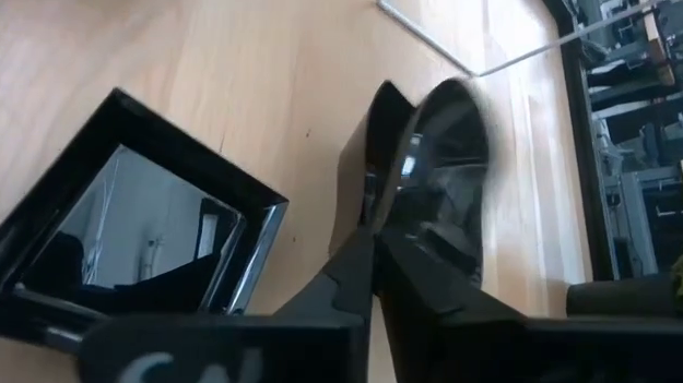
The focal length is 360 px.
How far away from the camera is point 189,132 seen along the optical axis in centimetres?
12.3

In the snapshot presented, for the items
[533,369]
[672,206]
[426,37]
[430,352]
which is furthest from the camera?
[672,206]

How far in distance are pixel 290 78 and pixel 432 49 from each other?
135 mm

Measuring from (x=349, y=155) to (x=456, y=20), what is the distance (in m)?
0.199

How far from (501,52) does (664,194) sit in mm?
3416

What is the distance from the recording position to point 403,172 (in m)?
0.127

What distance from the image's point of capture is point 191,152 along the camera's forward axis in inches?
4.36

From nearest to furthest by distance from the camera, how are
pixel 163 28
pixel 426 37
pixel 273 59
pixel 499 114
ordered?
1. pixel 163 28
2. pixel 273 59
3. pixel 426 37
4. pixel 499 114

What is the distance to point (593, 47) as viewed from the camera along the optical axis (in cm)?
49.8

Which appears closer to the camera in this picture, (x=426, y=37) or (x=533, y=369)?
(x=533, y=369)

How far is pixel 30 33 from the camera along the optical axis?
0.098 metres

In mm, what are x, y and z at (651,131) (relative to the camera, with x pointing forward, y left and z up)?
(3112, -2734, 529)

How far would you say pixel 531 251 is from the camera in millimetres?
300

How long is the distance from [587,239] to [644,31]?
3.419m

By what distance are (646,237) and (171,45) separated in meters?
3.479

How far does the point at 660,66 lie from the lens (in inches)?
115.82

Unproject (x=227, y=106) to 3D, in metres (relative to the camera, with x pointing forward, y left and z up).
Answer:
(0.135, 0.043, 0.033)

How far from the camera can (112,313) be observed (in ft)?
0.309

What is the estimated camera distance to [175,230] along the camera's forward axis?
108 millimetres

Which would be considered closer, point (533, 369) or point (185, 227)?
point (533, 369)

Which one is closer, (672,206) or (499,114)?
(499,114)

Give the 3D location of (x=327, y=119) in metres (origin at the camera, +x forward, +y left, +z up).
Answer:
(0.169, 0.007, 0.034)

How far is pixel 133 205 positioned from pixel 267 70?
79mm
